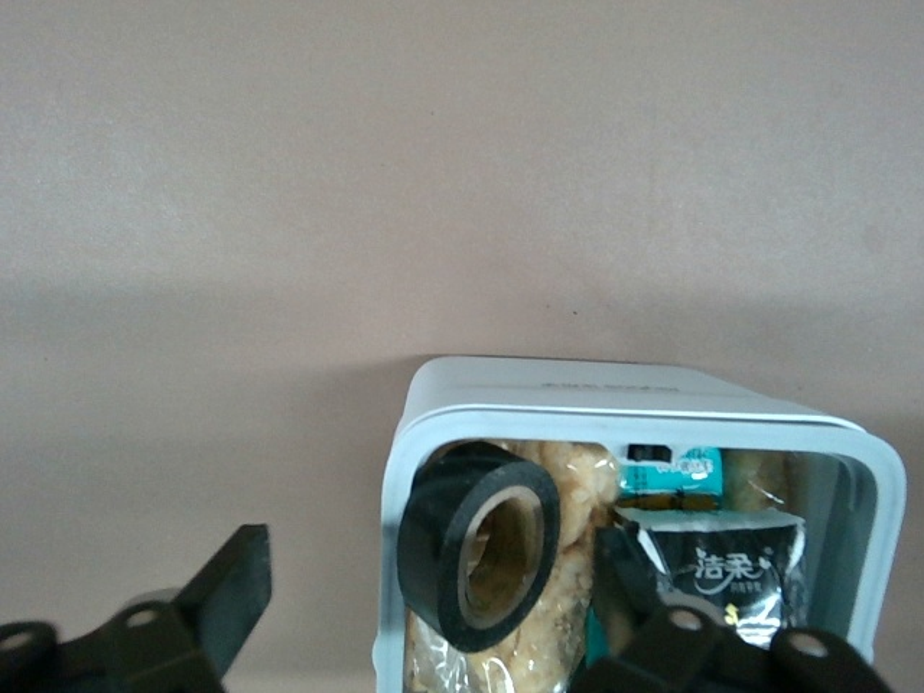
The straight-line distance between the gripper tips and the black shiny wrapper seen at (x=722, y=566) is 0.08m.
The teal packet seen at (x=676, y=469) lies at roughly 0.19m from the camera.
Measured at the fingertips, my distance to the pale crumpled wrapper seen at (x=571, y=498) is 0.05m.
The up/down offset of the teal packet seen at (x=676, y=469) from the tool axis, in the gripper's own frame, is 0.02m up.
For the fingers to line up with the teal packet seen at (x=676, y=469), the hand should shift 0.08m to the right.
